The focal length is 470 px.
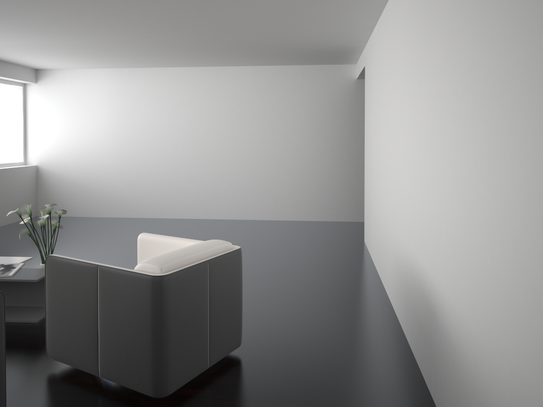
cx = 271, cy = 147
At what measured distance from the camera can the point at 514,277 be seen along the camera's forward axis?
4.57 feet

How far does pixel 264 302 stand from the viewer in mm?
3796

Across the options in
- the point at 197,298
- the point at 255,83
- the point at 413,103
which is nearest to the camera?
the point at 197,298

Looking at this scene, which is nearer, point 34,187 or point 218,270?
point 218,270

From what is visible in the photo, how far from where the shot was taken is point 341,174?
293 inches

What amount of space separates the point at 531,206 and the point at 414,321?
180cm

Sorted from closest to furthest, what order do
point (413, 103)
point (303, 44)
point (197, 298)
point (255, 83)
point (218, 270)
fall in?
point (197, 298), point (218, 270), point (413, 103), point (303, 44), point (255, 83)

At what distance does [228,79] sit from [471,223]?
615 centimetres

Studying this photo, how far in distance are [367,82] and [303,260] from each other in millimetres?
2277

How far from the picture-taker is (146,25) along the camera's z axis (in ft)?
15.8

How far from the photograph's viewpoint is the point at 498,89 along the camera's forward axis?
5.00ft

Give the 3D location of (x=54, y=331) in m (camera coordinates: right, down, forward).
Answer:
(-1.25, 1.06, 2.69)

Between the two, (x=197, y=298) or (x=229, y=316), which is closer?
(x=197, y=298)

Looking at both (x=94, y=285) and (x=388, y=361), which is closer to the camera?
(x=94, y=285)

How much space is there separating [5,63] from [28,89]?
849 mm

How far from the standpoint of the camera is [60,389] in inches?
97.8

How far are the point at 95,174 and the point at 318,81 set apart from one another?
404 centimetres

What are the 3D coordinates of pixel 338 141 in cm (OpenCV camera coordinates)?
(106, -9, 744)

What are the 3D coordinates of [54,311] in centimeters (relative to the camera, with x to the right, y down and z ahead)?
(-125, 94, 268)

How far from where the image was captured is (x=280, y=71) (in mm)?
7505

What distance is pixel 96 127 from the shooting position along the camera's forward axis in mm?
7842

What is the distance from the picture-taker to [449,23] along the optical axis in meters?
2.09

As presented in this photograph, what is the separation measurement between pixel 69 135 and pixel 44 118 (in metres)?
0.51
